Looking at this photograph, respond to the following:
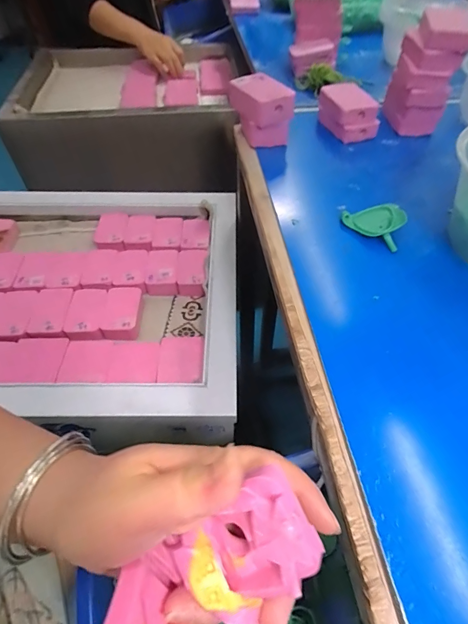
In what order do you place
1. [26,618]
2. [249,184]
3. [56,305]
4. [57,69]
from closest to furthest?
[26,618] < [249,184] < [56,305] < [57,69]

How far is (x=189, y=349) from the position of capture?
1.517 feet

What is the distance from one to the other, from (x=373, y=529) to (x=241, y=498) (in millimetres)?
81

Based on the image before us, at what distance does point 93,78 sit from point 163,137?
1.272 feet

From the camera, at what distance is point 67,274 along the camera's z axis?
1.735 ft

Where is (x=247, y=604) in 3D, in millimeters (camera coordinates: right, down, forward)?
(6, 127, 161)

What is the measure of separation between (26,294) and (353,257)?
0.435 metres

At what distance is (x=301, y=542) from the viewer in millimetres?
149

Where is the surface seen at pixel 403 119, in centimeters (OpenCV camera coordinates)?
(20.0, -22.8, 42.1)

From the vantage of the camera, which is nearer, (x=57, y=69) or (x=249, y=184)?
(x=249, y=184)

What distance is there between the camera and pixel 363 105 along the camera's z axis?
0.403 m

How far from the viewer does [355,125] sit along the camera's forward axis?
1.359 feet

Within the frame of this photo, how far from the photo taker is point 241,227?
0.609 metres

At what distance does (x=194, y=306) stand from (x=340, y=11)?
496 mm

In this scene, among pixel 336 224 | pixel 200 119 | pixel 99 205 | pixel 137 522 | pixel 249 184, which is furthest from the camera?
pixel 200 119

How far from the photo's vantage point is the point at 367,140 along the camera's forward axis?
42.3cm

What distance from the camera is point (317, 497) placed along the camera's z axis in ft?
0.592

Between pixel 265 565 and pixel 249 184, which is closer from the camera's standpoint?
pixel 265 565

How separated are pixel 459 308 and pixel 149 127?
2.206ft

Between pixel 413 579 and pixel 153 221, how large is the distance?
22.13 inches

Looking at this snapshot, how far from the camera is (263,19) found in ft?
2.564

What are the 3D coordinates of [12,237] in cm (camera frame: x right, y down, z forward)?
(-36.5, -12.3, 59.8)

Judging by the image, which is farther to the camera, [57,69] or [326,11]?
[57,69]
